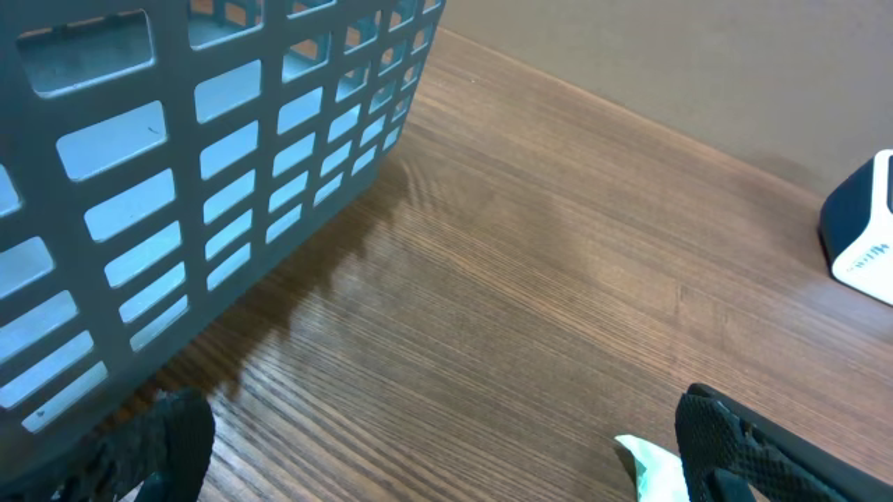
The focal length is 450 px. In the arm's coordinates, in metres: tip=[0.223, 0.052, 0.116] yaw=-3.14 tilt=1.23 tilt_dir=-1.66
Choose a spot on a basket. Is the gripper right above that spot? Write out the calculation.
Basket: at (246, 112)
Where the gripper would land: below the image
Gap right in the image ≈ -0.068 m
Gap up in the image ≈ 0.093 m
Image right, in the arm's axes = (cos(yaw), sin(yaw)) = (cos(-3.14), sin(-3.14)) = (-1.000, -0.002)
Image up, in the arm's axes = (-sin(yaw), cos(yaw)) = (0.002, -1.000)
Move = gap right × image right + gap up × image up = -0.068 × (-1.000, -0.002) + 0.093 × (0.002, -1.000) = (0.068, -0.093) m
Goal = tip + move = (0.223, 0.052) + (0.068, -0.093) = (0.291, -0.041) m
Distance to move = √(0.068² + (-0.093)²) = 0.115 m
Lined up (within 0.02 m)? 0.115 ≥ 0.02, so no
